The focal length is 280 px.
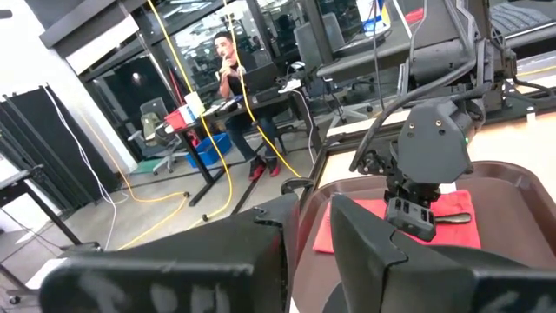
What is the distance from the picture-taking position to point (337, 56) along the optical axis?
1078 mm

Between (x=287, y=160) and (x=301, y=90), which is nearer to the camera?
(x=301, y=90)

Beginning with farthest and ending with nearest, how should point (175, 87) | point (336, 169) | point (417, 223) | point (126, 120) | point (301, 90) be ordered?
point (126, 120) → point (175, 87) → point (301, 90) → point (336, 169) → point (417, 223)

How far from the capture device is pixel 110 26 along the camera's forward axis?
3647 mm

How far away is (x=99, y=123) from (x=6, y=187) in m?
2.50

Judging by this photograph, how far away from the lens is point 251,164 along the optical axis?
2.88 meters

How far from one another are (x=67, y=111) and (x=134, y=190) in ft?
4.98

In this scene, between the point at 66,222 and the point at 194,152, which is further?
the point at 66,222

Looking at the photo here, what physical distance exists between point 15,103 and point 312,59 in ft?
12.34

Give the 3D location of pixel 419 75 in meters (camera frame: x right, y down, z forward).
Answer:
(0.159, -0.097, 0.321)

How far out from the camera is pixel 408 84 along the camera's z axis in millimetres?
334

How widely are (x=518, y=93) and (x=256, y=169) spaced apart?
7.758 feet

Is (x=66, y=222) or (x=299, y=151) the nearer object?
(x=299, y=151)

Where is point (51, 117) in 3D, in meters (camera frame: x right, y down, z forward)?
(-3.157, -0.575, 3.836)

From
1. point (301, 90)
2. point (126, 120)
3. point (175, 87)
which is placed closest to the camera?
point (301, 90)

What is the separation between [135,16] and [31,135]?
6.766 feet

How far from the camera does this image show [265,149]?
300.8 cm

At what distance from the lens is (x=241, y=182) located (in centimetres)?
287.0

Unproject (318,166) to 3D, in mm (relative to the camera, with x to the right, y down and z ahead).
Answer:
(92, 17, 686)

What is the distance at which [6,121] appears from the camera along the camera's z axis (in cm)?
350.2

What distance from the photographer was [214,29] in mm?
3628

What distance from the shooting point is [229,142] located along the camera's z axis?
3749mm

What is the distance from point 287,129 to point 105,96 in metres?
3.21
